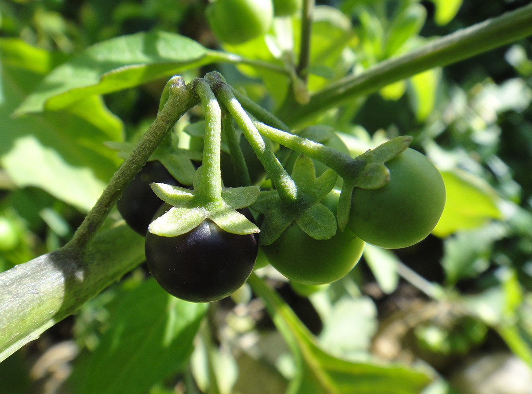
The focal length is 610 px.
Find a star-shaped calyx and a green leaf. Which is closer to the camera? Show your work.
Star-shaped calyx: pixel (203, 208), depth ≈ 4.2 cm
Green leaf: pixel (114, 68), depth ≈ 6.3 cm
Comparison: 4.2 < 6.3
Closer to the camera: star-shaped calyx
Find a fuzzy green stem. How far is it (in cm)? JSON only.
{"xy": [136, 159], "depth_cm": 4.2}
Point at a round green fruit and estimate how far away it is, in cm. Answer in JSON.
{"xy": [314, 253], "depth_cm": 4.5}
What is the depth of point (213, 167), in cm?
4.2
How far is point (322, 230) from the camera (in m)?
0.044
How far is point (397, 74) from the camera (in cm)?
6.1
